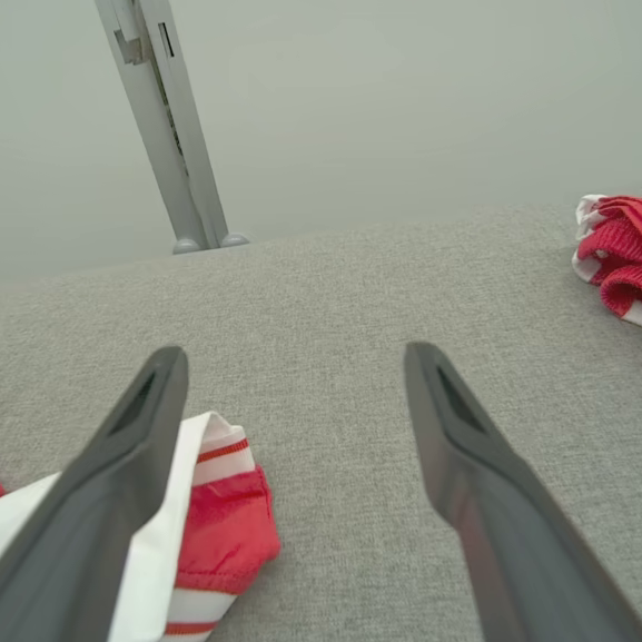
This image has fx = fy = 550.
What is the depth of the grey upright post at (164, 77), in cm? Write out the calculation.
Real size: about 7.6 cm
Edge pixels: (126, 90), (186, 71)
Size in the image = sqrt((186 - 126)^2 + (90 - 71)^2) = 63 px
Depth = focal length * real size / size in the image = 550 * 7.6 / 63 = 66.3 cm
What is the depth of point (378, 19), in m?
0.579
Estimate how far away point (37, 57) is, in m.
0.627
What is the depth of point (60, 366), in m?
0.324
